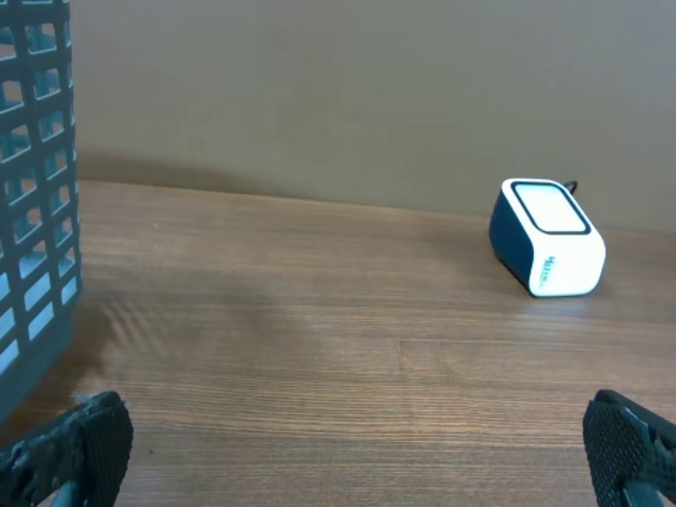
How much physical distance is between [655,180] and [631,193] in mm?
35

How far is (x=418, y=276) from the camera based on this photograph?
1.579ft

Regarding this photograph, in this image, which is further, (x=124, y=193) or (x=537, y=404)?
(x=124, y=193)

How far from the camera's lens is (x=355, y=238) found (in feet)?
1.771

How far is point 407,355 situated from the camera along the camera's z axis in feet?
1.223

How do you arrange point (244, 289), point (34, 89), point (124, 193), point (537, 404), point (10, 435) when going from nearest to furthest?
point (34, 89) < point (10, 435) < point (537, 404) < point (244, 289) < point (124, 193)

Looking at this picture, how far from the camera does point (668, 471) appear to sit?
0.067 m

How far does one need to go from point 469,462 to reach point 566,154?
1.528 feet

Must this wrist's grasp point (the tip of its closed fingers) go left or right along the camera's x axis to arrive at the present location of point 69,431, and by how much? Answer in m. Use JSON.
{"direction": "left", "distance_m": 0.049}

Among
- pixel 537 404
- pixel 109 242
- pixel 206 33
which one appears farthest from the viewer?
pixel 206 33

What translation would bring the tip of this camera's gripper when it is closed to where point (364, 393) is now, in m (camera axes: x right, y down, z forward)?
(0.015, 0.068, 0.237)

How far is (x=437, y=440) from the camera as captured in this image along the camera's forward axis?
0.993 feet

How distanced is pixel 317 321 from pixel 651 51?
1.687ft

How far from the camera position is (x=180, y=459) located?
27.4 centimetres

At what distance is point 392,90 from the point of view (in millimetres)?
556

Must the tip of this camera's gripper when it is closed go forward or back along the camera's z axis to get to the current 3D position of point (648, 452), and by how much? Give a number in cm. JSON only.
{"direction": "back", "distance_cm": 2.4}

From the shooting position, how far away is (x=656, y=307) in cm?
47.6

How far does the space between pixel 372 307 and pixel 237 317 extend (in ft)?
0.399

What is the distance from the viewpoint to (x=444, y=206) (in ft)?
2.094

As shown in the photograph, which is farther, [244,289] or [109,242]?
[109,242]

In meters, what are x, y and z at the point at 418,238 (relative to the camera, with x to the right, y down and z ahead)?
(0.100, -0.018, 0.557)

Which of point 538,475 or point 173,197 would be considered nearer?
point 538,475

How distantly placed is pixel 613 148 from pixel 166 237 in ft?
1.884

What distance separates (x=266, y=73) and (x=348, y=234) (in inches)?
8.39

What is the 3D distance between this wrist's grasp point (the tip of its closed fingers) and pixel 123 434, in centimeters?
4.8

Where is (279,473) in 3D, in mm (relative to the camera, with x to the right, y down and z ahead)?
(-34, 131, 272)

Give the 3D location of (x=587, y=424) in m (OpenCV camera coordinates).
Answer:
(0.052, 0.035, 0.091)
